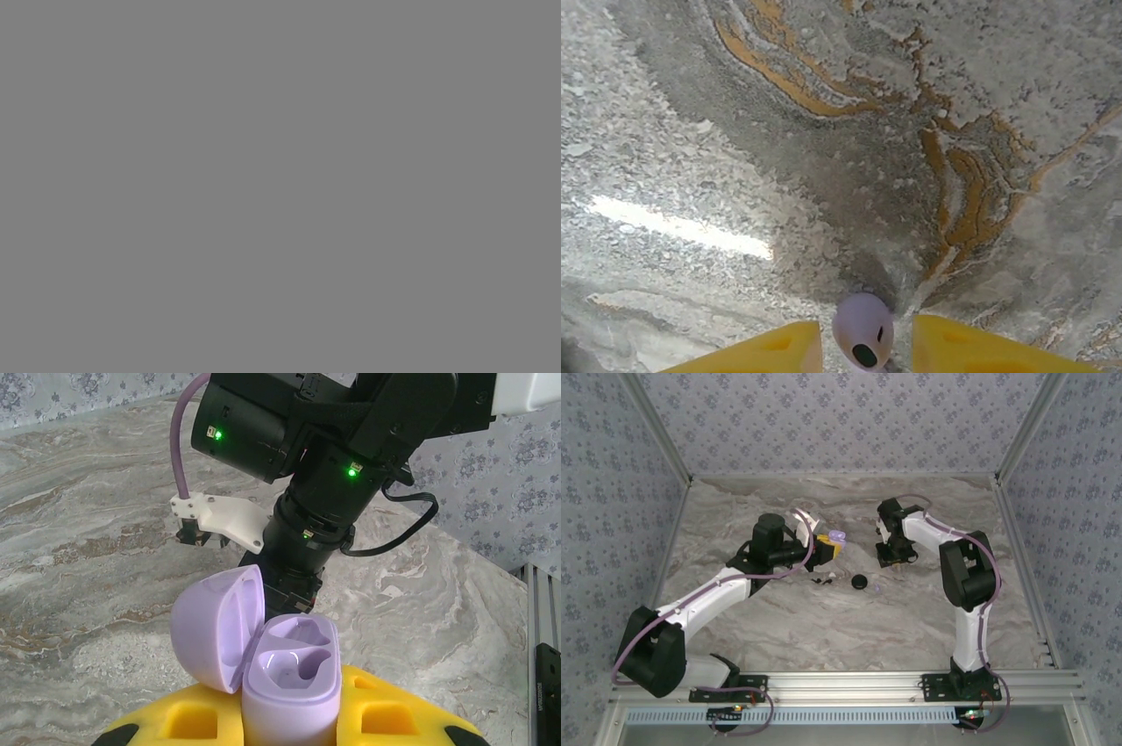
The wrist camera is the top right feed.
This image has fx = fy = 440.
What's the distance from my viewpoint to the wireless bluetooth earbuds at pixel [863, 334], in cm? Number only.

9.4

